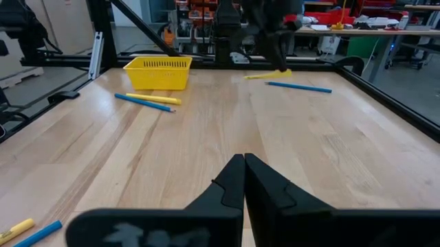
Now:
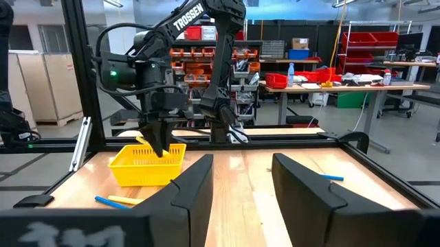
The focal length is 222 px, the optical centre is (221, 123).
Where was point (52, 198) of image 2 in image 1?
[78, 94]
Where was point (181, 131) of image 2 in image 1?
[186, 54]
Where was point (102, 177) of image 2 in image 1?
[117, 83]
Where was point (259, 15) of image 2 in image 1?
out of view
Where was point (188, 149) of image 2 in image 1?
[193, 66]
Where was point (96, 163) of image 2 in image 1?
[110, 75]
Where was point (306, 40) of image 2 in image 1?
out of view
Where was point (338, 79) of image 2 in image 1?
[350, 22]
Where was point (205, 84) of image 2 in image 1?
[210, 21]
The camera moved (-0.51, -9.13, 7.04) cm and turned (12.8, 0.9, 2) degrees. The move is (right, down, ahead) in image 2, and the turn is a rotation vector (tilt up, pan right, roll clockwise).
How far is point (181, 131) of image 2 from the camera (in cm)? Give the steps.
Same point in image 1: (186, 54)
Lens distortion: small
With the camera's turn undone = (186, 54) rotated by (-12.8, -0.9, -2) degrees = (182, 107)
Parallax in y = 107 − 131 = -24 px
Pixels from centre = 107 − 123 = -16 px
Depth = (focal length × move down − pixels from centre × move ahead) / parallax = (222 × (-9.13) − (-16) × 7.04) / (-24) = (-2026.86 − (-112.64)) / (-24) = -1914.22 / (-24) = 79.8 cm
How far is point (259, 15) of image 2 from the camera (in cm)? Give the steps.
Same point in image 1: out of view, so can't triangulate
Depth ≈ 444.7 cm
